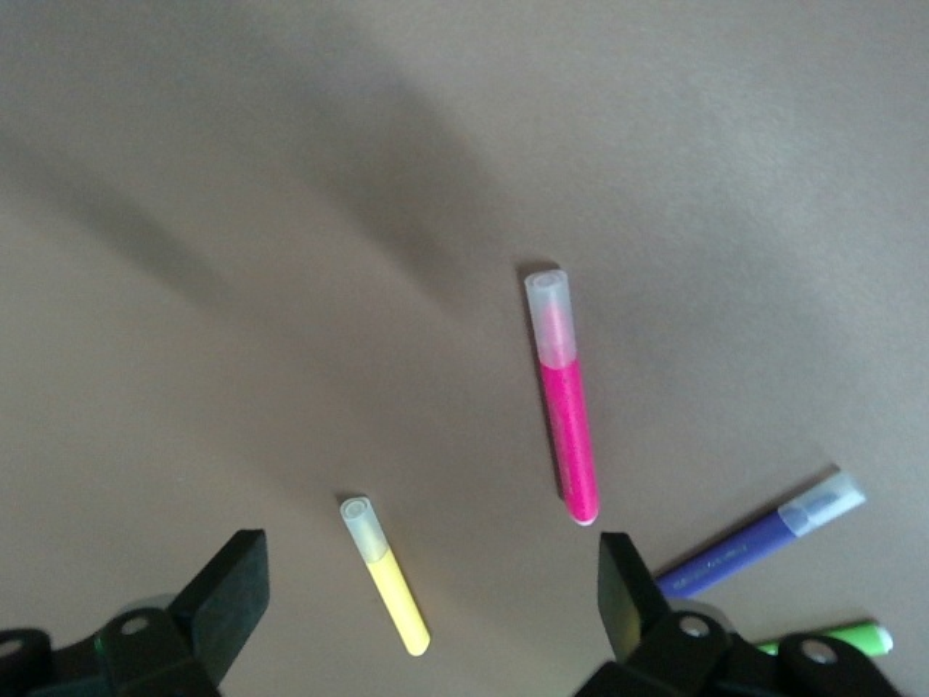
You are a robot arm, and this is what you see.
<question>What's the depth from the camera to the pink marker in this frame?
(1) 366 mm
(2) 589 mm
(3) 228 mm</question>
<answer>(3) 228 mm</answer>
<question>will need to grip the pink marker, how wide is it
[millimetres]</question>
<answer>16 mm</answer>
